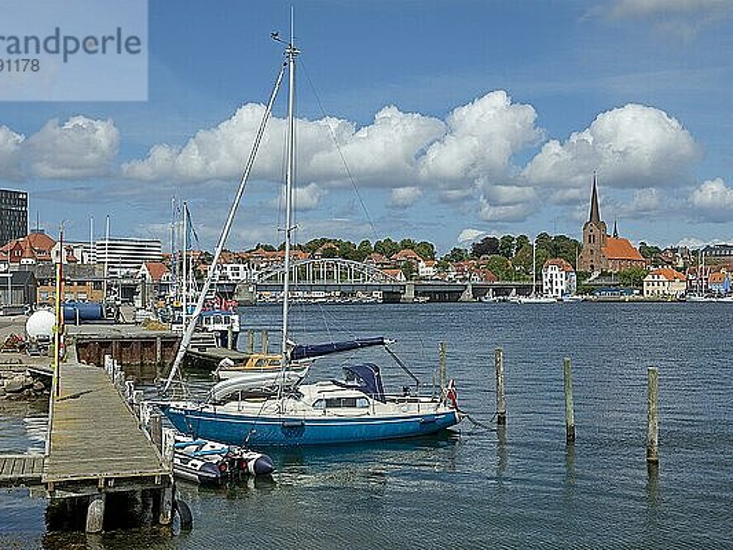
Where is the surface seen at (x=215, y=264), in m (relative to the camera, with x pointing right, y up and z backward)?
(-6.70, 0.46, -43.35)

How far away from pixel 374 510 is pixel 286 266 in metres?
13.1

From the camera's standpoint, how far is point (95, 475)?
19.7m

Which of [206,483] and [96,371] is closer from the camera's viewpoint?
[206,483]

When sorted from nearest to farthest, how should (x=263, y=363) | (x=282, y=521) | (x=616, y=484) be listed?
(x=282, y=521), (x=616, y=484), (x=263, y=363)

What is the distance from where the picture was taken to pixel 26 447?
1265 inches

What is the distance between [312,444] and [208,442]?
4.80 metres

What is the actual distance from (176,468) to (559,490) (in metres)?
11.1

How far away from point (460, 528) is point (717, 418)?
2273cm

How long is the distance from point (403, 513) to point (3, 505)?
1022cm

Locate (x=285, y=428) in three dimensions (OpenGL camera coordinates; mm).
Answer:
(-2725, -5150, -32904)

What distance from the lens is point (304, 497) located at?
89.8 ft

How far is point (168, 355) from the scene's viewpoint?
62960 millimetres

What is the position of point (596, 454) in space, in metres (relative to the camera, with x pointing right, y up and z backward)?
(8.00, -6.25, -34.27)

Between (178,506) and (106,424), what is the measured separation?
14.5 feet

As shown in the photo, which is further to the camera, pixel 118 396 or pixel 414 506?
pixel 118 396

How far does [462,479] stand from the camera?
30.4m

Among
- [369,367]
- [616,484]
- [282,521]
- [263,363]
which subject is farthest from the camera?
[263,363]

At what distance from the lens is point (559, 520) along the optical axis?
25.5 meters

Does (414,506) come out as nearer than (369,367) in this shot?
Yes

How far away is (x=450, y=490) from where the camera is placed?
1135 inches

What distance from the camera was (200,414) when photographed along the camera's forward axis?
32.9 meters

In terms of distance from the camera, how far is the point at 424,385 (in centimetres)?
5505
